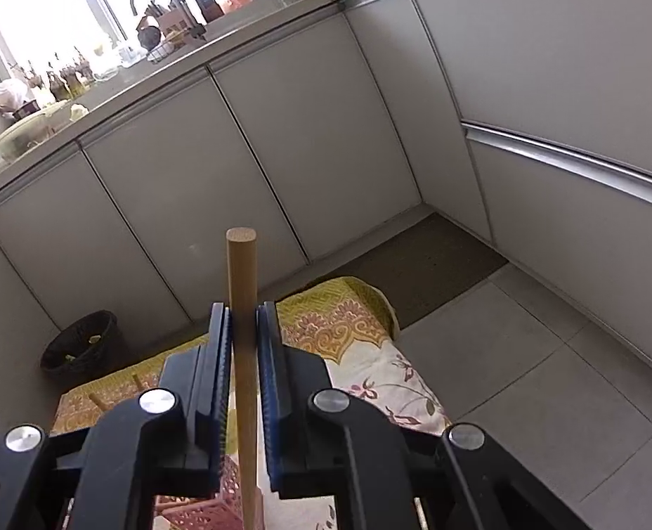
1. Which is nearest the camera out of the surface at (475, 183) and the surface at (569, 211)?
the surface at (569, 211)
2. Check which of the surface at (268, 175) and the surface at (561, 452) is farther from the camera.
the surface at (268, 175)
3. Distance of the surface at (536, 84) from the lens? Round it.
about 0.56 m
